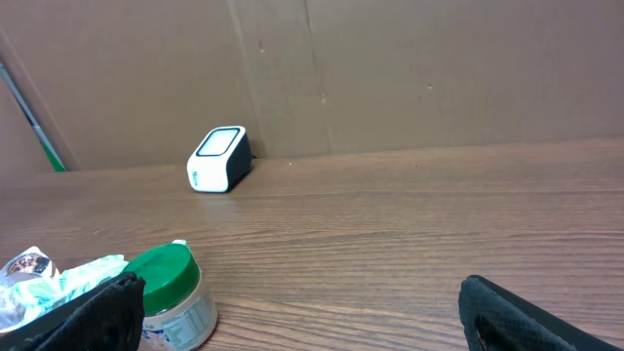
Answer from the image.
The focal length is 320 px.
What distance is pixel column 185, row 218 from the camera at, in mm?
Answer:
523 millimetres
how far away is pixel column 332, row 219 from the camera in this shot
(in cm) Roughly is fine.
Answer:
44 centimetres
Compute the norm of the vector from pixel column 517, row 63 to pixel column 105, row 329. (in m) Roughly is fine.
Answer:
0.60 metres
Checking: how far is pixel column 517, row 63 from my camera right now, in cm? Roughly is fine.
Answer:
49 centimetres
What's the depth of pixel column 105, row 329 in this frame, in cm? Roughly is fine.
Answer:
8 centimetres
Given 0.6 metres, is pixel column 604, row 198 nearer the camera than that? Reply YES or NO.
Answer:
YES
